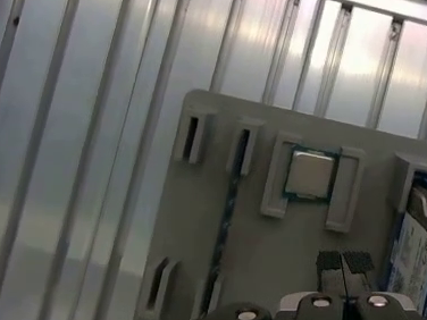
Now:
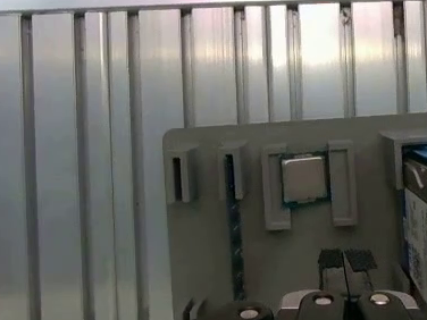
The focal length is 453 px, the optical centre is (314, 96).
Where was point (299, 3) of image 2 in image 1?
[354, 6]
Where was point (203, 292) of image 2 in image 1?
[180, 254]
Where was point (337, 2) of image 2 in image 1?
[391, 16]
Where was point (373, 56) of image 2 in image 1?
[409, 77]
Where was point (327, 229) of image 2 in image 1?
[318, 229]
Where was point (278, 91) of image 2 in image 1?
[309, 83]
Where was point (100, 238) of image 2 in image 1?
[96, 173]
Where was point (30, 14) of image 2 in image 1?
out of view
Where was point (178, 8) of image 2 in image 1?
out of view
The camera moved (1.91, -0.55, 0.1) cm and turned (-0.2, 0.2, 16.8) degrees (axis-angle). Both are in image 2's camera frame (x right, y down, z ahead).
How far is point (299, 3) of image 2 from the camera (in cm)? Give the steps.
Match in image 1: (354, 6)
Lens distortion: small
Without the rotation = (354, 6) rotated by (0.2, -0.2, -16.8) degrees = (324, -3)
Parallax in x = 324 - 299 = 25 px
Pixels from centre = 324 - 314 = 10 px
Depth = (focal length * move right - pixels from centre * move ahead) / parallax = (453 * 1.91 - 10 * 0.1) / 25 = (865.23 - 1) / 25 = 864.23 / 25 = 34.6 cm
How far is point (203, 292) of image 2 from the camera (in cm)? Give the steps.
Match in image 1: (180, 254)
Lens distortion: small
Without the rotation = (180, 254) rotated by (0.2, -0.2, -16.8) degrees = (230, 285)
Parallax in x = 230 - 203 = 27 px
Pixels from centre = 230 - 314 = -84 px
Depth = (focal length * move right - pixels from centre * move ahead) / parallax = (453 * 1.91 - (-84) * 0.1) / 27 = (865.23 - (-8.4)) / 27 = 873.63 / 27 = 32.4 cm
